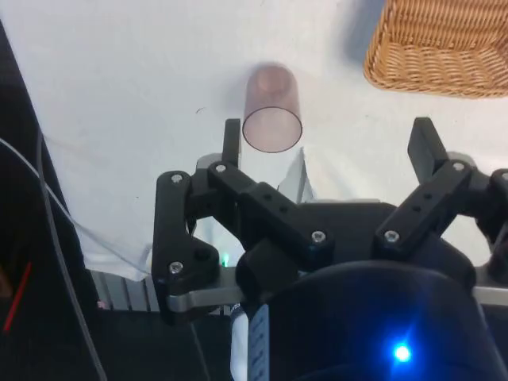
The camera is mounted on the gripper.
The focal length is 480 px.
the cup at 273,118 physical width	6 cm
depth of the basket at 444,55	56 cm
